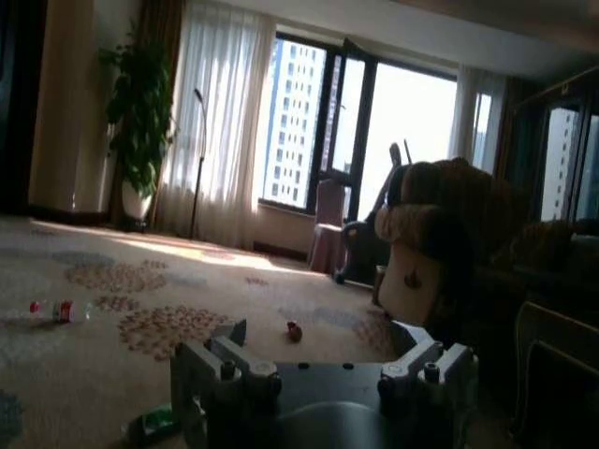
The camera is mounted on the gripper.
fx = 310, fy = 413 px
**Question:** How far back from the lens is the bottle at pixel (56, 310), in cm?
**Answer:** 123.8 centimeters

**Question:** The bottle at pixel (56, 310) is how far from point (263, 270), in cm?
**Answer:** 183.8 centimeters

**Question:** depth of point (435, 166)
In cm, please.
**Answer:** 221.1 centimeters

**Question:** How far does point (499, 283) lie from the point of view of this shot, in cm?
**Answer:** 154.4 centimeters

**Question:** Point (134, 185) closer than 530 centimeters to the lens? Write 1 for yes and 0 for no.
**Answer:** 1

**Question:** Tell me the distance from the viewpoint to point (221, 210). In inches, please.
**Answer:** 155.6 inches

